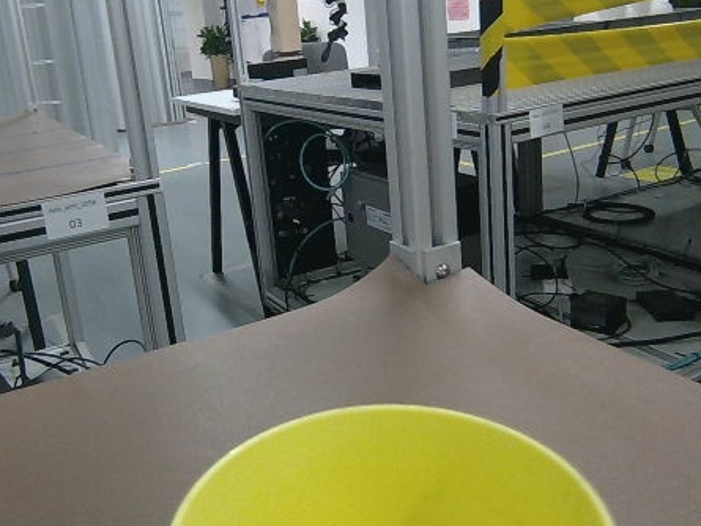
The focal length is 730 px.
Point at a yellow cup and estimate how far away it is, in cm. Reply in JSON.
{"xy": [528, 520], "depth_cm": 18.2}
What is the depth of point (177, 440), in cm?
33.5
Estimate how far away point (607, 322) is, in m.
1.956
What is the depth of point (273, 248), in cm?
249.1
